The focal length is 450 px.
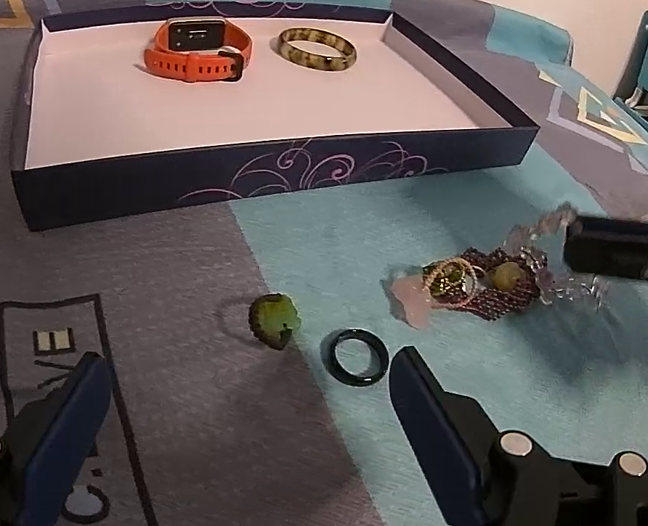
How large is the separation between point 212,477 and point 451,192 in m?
0.188

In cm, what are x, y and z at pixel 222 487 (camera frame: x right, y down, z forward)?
(-2.7, 6.6, 11.6)

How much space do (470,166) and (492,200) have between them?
0.086ft

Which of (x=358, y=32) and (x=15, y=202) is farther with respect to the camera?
(x=358, y=32)

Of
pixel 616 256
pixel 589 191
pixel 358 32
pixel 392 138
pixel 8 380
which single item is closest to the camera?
pixel 8 380

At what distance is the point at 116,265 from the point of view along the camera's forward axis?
0.157m

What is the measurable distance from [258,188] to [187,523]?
13.9cm

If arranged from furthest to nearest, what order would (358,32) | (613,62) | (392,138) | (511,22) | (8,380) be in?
(613,62)
(511,22)
(358,32)
(392,138)
(8,380)

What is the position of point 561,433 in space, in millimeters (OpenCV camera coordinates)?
(99, 69, 155)

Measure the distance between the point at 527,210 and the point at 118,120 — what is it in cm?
23.9

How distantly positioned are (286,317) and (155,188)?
0.075 meters

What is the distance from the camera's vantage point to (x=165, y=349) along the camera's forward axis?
0.461 ft

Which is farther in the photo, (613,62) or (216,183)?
(613,62)

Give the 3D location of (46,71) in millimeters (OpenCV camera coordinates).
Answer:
(-177, -125, 230)

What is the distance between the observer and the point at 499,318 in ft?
0.613

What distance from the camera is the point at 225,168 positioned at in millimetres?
177

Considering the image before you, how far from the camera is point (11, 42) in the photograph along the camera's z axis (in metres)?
0.251

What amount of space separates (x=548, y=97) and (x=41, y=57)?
454 mm

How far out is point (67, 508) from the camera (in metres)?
0.096

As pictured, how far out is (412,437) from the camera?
0.103 meters

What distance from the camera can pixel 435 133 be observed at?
0.714 feet

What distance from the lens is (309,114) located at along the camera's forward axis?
254 millimetres

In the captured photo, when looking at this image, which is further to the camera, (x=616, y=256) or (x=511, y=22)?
(x=511, y=22)
